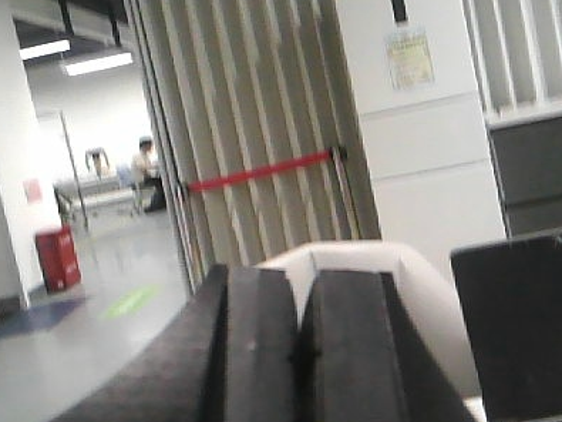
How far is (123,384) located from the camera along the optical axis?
0.279 ft

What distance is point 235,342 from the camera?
9.6 centimetres

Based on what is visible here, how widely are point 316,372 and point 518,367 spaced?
2.616 feet

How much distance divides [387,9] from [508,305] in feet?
8.88

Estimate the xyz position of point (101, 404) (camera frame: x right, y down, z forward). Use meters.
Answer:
(-0.020, 0.022, 0.082)

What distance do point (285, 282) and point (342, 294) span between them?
1.1cm

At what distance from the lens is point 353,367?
0.292 ft

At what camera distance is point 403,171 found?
344.9 cm

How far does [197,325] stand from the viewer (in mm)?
98

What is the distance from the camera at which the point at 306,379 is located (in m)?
0.09

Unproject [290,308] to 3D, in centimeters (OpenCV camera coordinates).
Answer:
(0.2, 1.5, 10.7)

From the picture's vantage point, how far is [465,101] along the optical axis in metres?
3.33

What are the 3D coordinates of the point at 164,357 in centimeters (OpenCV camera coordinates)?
(-1.5, 1.8, 9.0)

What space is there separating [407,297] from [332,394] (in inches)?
44.35

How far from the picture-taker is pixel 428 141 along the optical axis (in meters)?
3.40

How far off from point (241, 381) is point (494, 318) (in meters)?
0.79

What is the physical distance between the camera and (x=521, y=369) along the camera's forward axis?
82.0 centimetres
